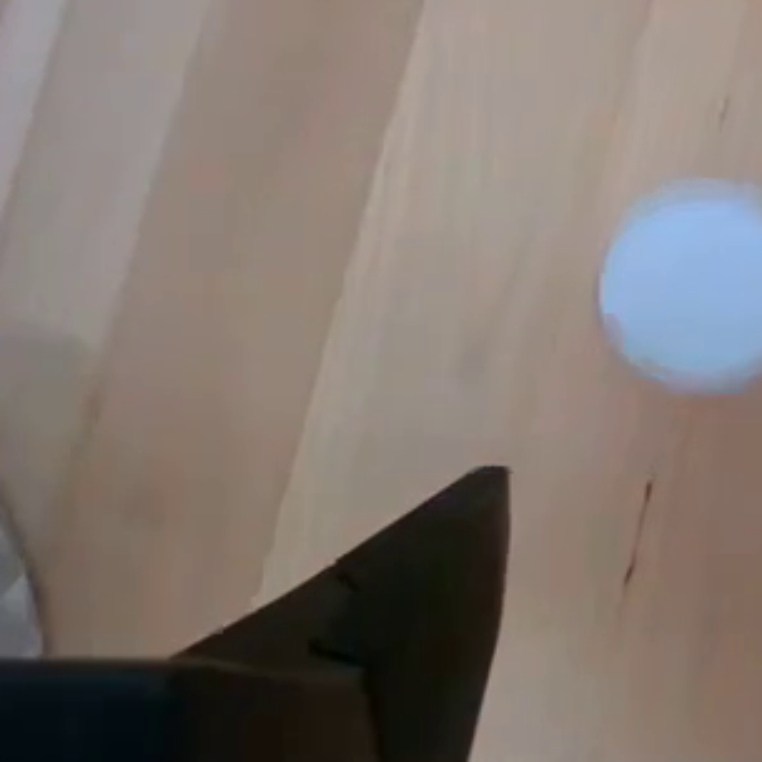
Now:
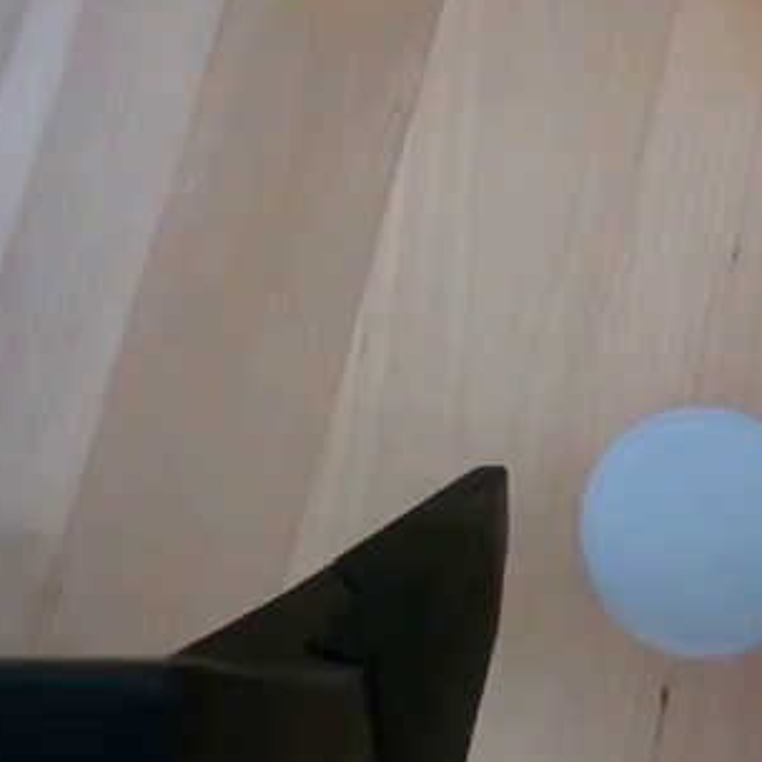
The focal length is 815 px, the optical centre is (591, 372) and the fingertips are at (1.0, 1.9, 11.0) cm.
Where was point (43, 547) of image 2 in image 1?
[87, 350]
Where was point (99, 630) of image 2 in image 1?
[141, 434]
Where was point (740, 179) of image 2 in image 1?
[731, 46]
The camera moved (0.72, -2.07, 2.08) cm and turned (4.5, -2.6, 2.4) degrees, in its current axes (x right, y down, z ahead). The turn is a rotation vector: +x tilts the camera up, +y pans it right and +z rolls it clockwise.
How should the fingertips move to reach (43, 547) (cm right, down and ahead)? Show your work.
In image 1: (87, 350)
Lens distortion: small
Without the rotation = (87, 350) rotated by (-4.5, 2.6, -2.4) degrees = (137, 434)
Parallax in y = 434 - 547 = -113 px
Pixels from centre = 434 - 372 = 62 px
Depth = (focal length * move down - pixels from centre * move ahead) / parallax = (815 * (-2.07) - 62 * 2.08) / (-113) = (-1687.05 - 128.96) / (-113) = -1816.01 / (-113) = 16.1 cm
Right of the camera ~ -11.0 cm
Down from the camera ~ 3.5 cm
From the fingertips = (right, down, depth) - fingertips = (-11.0, 3.5, 16.1) - (1.0, 1.9, 11.0) = (-12.0, 1.6, 5.1) cm
Would closing now pinch that exact spot? no
